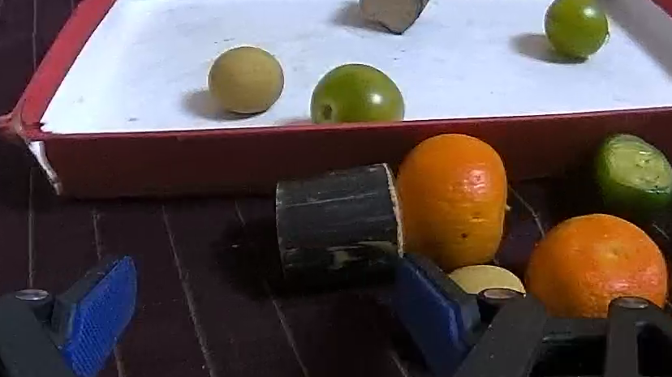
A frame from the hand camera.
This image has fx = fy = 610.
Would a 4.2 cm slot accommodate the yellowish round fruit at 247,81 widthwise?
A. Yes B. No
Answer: A
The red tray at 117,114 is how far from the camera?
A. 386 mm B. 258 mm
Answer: B
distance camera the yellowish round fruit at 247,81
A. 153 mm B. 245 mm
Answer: B
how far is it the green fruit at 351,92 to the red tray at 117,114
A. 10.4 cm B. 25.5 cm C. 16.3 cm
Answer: A
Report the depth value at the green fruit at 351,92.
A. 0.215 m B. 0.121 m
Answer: A
